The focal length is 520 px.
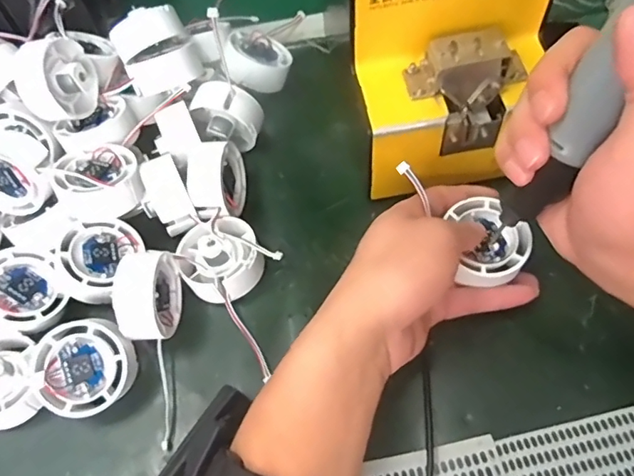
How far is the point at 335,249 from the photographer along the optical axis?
36.1 centimetres

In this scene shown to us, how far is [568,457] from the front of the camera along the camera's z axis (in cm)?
28.6

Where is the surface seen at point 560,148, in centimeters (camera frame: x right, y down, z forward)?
(11.0, -4.0, 23.6)

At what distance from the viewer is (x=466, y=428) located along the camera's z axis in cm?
29.8

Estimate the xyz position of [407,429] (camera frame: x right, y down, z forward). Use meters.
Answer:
(0.052, 0.110, 0.299)

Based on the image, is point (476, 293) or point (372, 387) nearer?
point (372, 387)

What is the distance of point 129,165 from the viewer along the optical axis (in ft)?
1.15

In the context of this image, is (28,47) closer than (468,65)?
No

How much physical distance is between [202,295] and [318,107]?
19.7 cm

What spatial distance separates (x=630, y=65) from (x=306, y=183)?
0.786ft

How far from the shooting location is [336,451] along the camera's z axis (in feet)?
0.80

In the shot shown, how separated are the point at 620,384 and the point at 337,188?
8.69 inches

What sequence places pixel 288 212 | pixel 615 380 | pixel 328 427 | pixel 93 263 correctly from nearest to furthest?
1. pixel 328 427
2. pixel 615 380
3. pixel 93 263
4. pixel 288 212

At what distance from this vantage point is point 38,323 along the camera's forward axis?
0.33 metres

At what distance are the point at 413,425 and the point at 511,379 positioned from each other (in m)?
0.07

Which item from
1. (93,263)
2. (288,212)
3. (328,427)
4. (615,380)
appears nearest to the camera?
(328,427)

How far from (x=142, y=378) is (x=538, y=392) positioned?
0.24m

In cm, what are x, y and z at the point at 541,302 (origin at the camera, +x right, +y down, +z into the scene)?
(14.3, 4.1, 33.2)

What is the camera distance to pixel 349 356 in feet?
0.81

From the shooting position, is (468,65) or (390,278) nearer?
(390,278)

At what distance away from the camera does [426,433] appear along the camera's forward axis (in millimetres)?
295

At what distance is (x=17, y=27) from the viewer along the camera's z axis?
0.42 m

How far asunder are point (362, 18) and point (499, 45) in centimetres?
8.2
